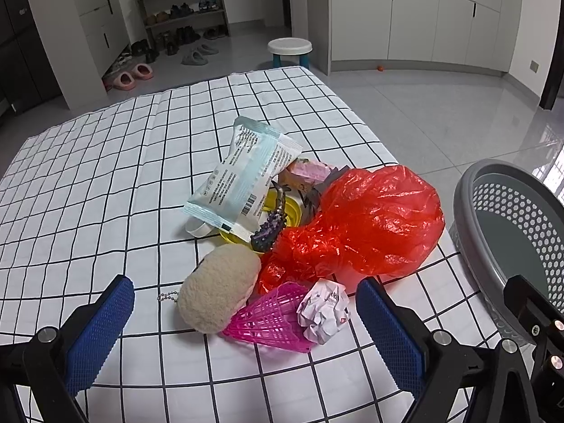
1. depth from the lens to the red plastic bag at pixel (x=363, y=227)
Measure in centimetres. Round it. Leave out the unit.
19
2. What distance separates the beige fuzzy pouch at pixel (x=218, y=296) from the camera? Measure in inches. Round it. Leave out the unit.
7
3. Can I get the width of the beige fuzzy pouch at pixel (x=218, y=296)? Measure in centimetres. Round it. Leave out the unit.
4
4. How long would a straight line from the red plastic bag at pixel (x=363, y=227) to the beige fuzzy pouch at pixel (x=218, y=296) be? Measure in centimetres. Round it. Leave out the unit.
11
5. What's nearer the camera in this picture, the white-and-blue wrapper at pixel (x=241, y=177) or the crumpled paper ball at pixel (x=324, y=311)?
crumpled paper ball
